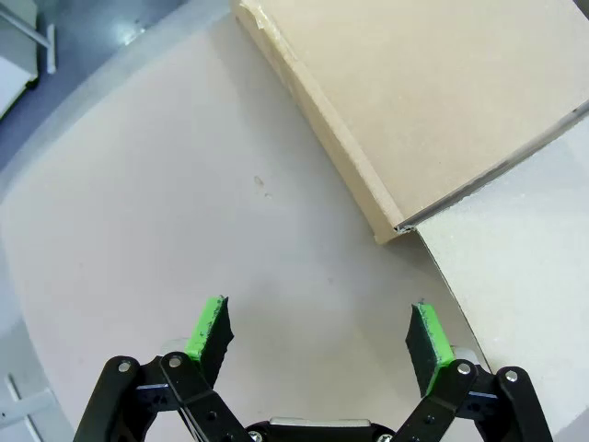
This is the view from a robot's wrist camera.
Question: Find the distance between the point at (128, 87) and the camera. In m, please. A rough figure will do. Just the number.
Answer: 0.29

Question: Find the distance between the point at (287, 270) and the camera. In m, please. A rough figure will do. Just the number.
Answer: 0.24

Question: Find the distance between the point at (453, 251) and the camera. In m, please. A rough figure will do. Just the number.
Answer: 0.12

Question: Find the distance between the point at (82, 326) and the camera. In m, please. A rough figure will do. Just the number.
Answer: 0.27

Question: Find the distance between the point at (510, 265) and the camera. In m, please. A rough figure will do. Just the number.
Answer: 0.12

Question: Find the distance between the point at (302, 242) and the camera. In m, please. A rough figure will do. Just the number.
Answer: 0.24

